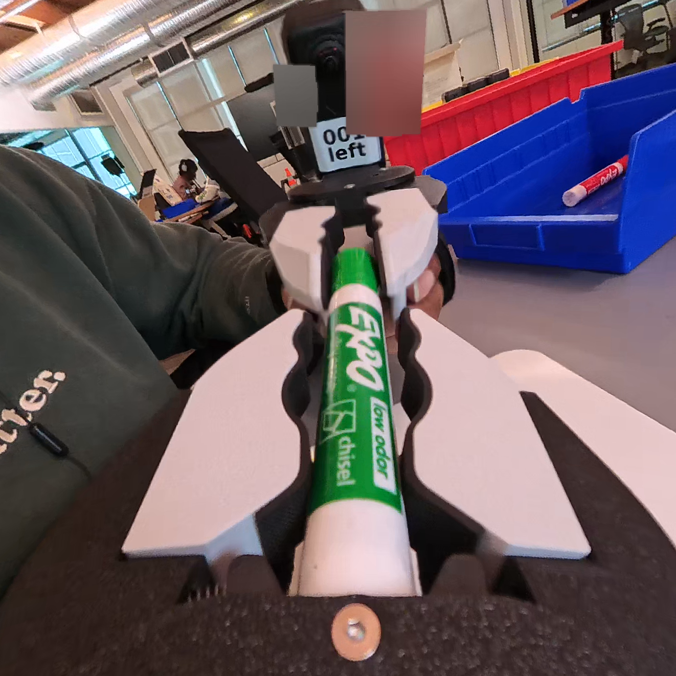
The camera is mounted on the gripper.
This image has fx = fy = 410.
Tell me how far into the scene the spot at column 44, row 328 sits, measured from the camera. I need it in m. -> 0.273
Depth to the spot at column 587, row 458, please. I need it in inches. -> 2.9
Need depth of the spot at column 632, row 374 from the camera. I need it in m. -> 0.222
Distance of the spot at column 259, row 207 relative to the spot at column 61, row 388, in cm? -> 88.4
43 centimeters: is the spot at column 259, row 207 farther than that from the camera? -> Yes
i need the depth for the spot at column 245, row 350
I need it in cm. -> 10.9
